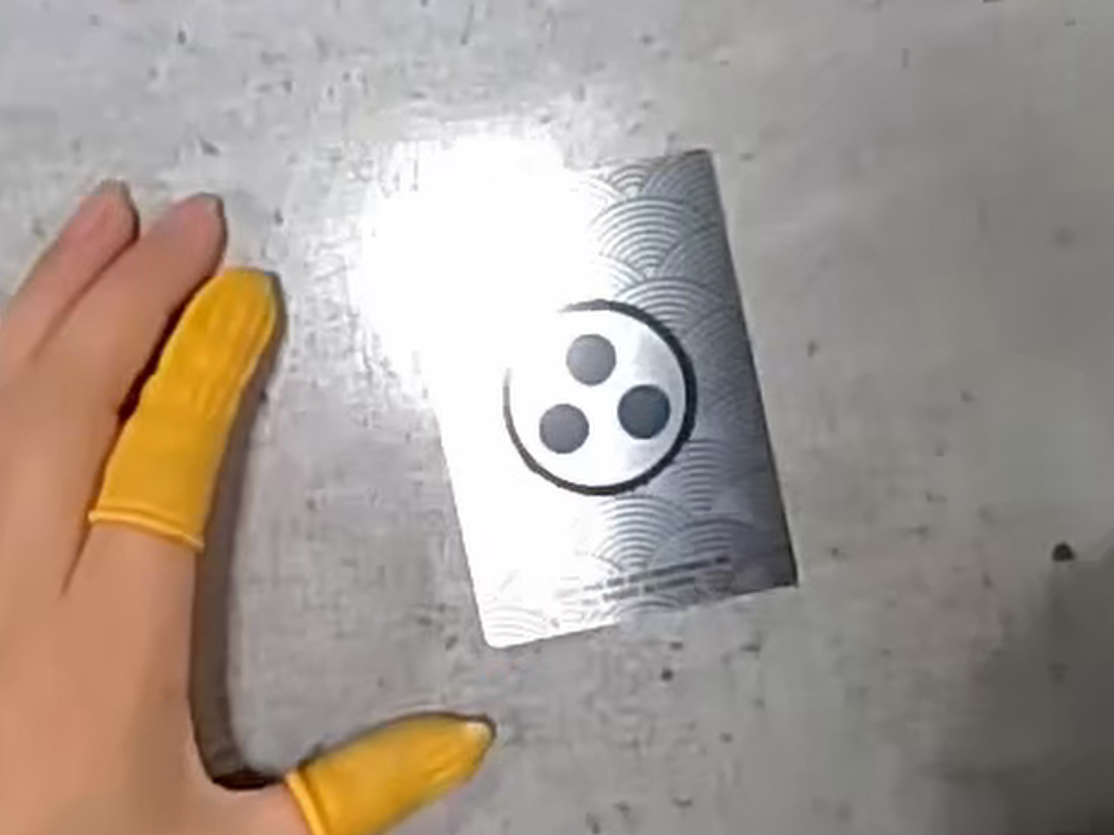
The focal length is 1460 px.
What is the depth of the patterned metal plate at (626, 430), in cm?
28.4
